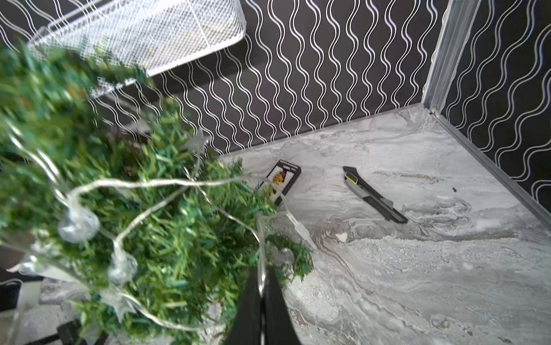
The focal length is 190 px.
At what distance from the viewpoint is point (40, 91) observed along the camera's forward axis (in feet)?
0.337

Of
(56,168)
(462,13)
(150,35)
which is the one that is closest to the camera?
(56,168)

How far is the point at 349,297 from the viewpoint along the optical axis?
0.314 metres

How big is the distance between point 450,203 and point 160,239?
0.471m

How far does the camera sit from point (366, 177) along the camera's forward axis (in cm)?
44.6

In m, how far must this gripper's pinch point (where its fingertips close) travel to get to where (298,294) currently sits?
0.293

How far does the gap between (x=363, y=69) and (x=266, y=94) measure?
26.4 centimetres

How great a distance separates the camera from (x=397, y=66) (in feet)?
1.647

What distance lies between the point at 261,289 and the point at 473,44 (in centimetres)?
63.1

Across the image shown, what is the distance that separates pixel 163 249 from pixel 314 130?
1.796 ft

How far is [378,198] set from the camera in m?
0.390

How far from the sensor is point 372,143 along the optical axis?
503 millimetres

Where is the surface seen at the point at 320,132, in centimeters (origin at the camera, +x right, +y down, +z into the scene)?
(16.4, -10.5, 58.7)

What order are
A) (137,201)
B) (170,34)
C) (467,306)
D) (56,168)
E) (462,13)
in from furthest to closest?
(462,13)
(170,34)
(467,306)
(137,201)
(56,168)

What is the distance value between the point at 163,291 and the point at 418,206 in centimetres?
43.5

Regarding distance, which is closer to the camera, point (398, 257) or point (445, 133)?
point (398, 257)

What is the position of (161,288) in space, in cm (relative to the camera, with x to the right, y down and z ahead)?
(-7.8, 8.3, 14.3)

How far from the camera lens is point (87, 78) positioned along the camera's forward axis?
0.111 meters

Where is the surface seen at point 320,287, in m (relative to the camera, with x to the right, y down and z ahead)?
(0.094, 0.192, 0.335)

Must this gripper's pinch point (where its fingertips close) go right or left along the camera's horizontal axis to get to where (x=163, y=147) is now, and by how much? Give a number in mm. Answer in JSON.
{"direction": "left", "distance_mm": 74}

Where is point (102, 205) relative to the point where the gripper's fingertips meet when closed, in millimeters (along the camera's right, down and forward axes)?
(-110, -28, 32)

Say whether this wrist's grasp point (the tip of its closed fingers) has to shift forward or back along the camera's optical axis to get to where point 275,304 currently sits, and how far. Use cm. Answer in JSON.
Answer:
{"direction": "back", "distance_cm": 2.6}

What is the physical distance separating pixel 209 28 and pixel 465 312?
1.819ft

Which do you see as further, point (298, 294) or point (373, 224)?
point (373, 224)

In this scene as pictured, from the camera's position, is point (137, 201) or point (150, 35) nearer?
point (137, 201)

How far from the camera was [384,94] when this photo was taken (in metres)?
0.550

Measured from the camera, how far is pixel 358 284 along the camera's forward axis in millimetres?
321
